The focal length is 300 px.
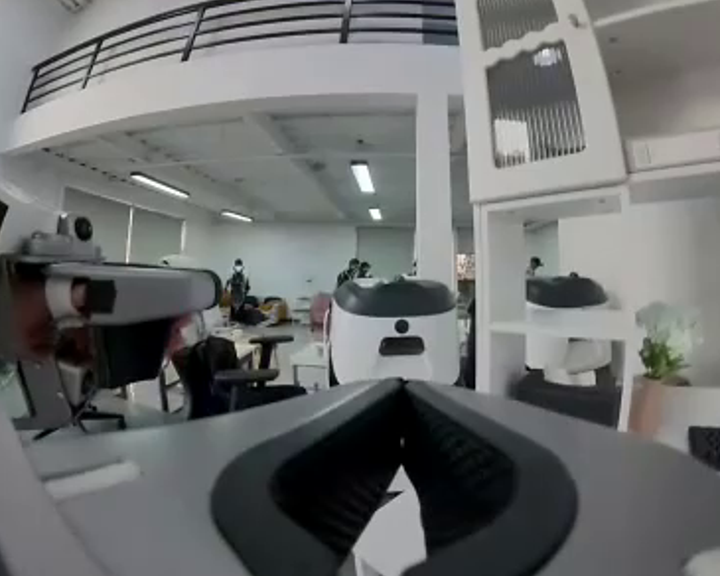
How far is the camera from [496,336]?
0.58 metres

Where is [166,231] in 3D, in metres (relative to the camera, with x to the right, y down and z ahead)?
(-3.926, -1.006, 5.551)

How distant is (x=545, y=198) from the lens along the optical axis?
17.87 inches

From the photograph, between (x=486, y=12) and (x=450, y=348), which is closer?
(x=486, y=12)

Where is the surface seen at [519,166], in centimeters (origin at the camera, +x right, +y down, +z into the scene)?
(29.4, -22.0, 46.9)

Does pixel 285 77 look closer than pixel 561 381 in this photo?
No

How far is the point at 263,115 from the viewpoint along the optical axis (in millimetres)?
2363

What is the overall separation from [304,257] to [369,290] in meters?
4.50

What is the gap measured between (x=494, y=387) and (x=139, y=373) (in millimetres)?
605

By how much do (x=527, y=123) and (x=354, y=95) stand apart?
178.3 cm

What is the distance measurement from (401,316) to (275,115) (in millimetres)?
2505

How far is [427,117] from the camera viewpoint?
5.738ft

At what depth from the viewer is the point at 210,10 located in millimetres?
2107

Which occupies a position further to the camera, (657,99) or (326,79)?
(326,79)

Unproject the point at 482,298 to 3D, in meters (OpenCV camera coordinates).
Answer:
(0.246, 0.027, 0.574)

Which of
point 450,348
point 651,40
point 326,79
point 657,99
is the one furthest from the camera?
point 326,79

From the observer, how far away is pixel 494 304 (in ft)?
1.88

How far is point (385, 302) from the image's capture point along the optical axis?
111.3 centimetres

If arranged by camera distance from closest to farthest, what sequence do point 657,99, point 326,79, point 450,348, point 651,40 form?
point 651,40 → point 657,99 → point 450,348 → point 326,79

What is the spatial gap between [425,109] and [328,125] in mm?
1365

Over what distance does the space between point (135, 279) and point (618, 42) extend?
79.3 cm

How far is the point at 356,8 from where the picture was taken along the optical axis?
1944mm

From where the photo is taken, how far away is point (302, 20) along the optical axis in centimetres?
200.4
